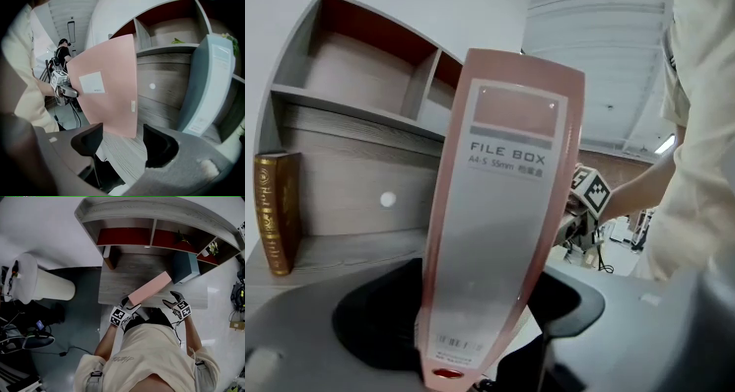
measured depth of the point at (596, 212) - 25.3 cm
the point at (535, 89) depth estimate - 6.4 cm
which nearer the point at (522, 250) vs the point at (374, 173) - The point at (522, 250)
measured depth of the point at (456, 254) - 7.6 cm
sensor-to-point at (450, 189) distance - 7.2 cm
